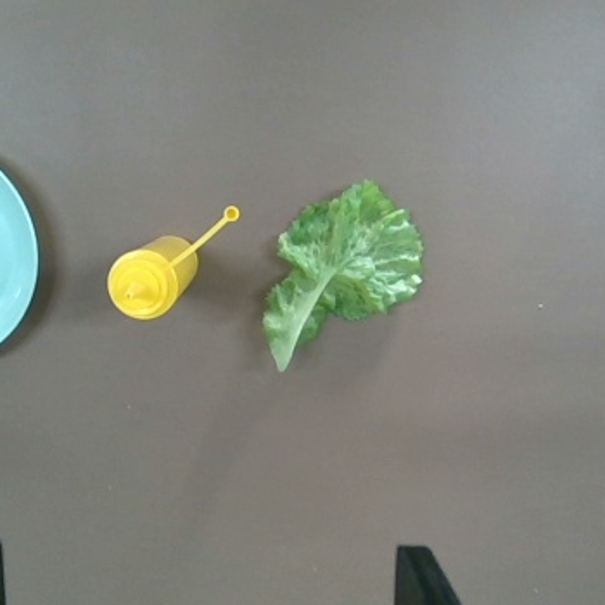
sideways move needed to align with the lettuce leaf? In cm, please. Answer in a sentence.
I need to move sideways to line up with the lettuce leaf, and the move is 9.6 cm right.
Teleop question: on the wrist feed, do I drive up or down to aim at the lettuce leaf? Answer in a sentence.
In the gripper's camera frame, the direction toward the lettuce leaf is up.
Work out how much the end effector should move sideways and vertically to point at the yellow bottle. In cm, please. Answer in a sentence.
Pointing the fingers straight at the yellow bottle calls for a shift of 5.1 cm left and 5.2 cm up.
remaining TCP advance to the yellow bottle? In cm, please. Answer in a sentence.
Along the tool axis, the yellow bottle sits beyond the tool tip by 28.5 cm.
How deep is the lettuce leaf relative to the fingertips, in the gripper's pointing direction? In cm, please. Answer in a sentence.
In the gripper's forward direction, the gap from the tips to the lettuce leaf measures 41.5 cm.
